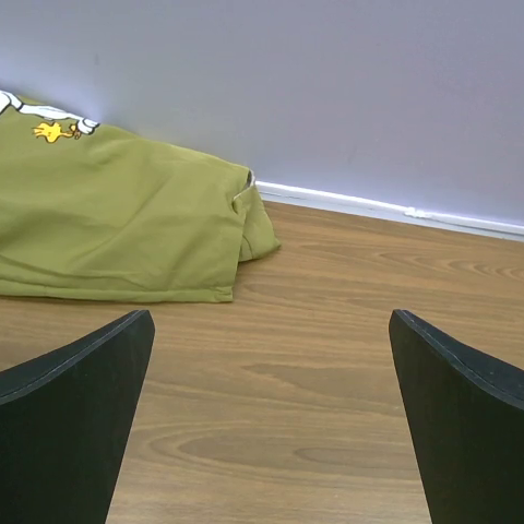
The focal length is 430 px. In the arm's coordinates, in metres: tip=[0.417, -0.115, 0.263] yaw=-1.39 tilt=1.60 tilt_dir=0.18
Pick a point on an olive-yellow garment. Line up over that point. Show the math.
Olive-yellow garment: at (60, 204)
Where the gripper would land: (217, 496)
Gap right in the image ≈ -0.176 m
Gap up in the image ≈ 0.228 m
Image right, in the arm's axes = (cos(yaw), sin(yaw)) = (cos(-1.39), sin(-1.39)) = (0.180, -0.984)
Image up, in the arm's axes = (-sin(yaw), cos(yaw)) = (0.984, 0.180)
Move = gap right × image right + gap up × image up = -0.176 × (0.180, -0.984) + 0.228 × (0.984, 0.180) = (0.193, 0.214) m
Goal = tip + move = (0.417, -0.115) + (0.193, 0.214) = (0.610, 0.099) m
Distance to move = √(0.193² + 0.214²) = 0.288 m
Lined up before the move (within 0.02 m)? 0.288 ≥ 0.02, so no
